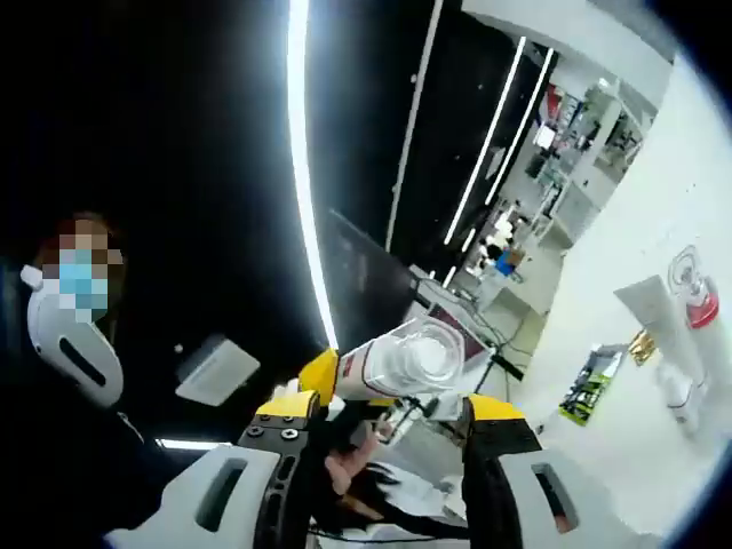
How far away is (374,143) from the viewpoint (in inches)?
99.26

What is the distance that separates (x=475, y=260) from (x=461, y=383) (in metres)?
5.228

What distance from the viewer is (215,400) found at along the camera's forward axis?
235.8 cm

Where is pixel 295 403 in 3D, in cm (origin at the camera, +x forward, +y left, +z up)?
(8.7, 3.5, -4.9)

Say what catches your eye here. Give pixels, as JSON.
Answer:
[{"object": "tube", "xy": [658, 318]}]

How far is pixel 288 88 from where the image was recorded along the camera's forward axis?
3.526 feet

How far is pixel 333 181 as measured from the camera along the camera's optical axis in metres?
2.521

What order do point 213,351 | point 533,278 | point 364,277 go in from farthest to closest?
point 533,278, point 213,351, point 364,277

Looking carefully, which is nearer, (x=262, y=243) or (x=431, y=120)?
(x=262, y=243)

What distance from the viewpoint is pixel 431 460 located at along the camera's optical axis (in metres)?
1.502

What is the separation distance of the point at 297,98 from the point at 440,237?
16.129 feet

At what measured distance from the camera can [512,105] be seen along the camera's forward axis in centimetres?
375.4

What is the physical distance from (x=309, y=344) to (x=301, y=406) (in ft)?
13.912

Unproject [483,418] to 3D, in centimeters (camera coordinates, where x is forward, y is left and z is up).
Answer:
(7.8, -4.0, -5.2)

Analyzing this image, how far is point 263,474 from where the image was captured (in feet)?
0.153

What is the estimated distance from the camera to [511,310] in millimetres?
3588

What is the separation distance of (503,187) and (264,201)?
528.9cm

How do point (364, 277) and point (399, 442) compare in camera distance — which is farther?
point (399, 442)
